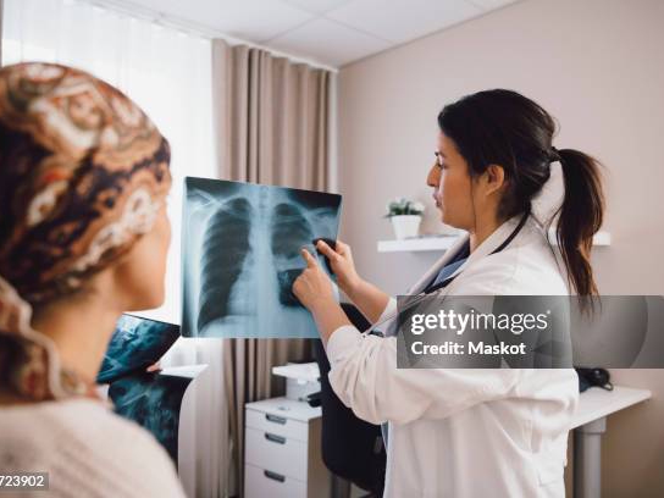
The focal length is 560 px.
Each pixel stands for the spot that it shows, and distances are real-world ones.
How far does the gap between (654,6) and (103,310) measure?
235 cm

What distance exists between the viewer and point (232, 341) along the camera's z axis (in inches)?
107

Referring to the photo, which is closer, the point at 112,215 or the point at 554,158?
the point at 112,215

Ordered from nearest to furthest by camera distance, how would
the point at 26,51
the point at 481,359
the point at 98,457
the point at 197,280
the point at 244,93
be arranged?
1. the point at 98,457
2. the point at 481,359
3. the point at 197,280
4. the point at 26,51
5. the point at 244,93

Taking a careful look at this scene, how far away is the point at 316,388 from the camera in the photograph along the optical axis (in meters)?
2.66

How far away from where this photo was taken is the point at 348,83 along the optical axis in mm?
3258

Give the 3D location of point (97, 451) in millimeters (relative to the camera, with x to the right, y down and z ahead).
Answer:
(-167, 143, 393)

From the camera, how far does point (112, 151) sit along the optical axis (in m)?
0.42

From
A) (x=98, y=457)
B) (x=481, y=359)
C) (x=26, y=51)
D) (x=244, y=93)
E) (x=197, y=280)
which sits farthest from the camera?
(x=244, y=93)

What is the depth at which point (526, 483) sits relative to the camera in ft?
3.13

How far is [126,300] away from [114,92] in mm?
177

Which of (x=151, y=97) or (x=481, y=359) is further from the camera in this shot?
(x=151, y=97)

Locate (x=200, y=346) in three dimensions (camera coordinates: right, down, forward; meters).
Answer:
(-0.62, 0.46, 2.64)

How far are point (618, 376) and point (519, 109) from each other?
5.17 ft

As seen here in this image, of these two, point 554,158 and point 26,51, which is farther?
point 26,51

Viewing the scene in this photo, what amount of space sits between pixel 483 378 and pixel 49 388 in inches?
26.8

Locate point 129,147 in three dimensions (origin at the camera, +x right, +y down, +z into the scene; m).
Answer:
(-0.16, -0.08, 0.44)

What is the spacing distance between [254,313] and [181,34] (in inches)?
74.8

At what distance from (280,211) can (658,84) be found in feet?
5.34

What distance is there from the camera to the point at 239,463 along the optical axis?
8.88ft

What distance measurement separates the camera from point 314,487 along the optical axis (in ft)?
7.68

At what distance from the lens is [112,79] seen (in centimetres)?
240

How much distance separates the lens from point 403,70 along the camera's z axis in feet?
9.73
